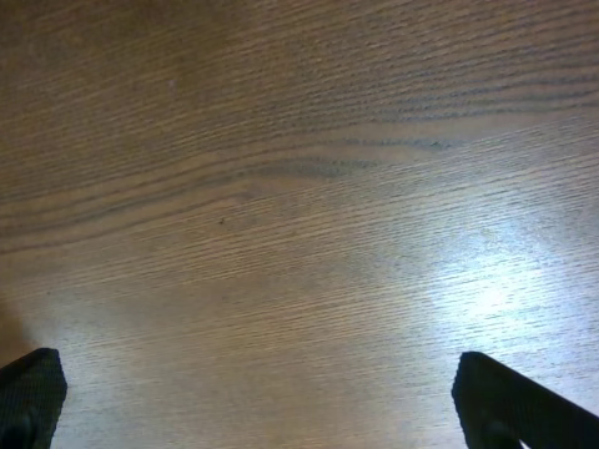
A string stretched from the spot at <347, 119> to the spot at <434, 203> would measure 6.1 cm.
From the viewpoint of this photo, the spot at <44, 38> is 17.1 cm away.
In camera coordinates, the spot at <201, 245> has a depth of 21.4 cm.
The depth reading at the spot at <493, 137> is 19.4 cm.
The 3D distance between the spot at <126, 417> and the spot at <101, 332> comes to 7.1 cm.
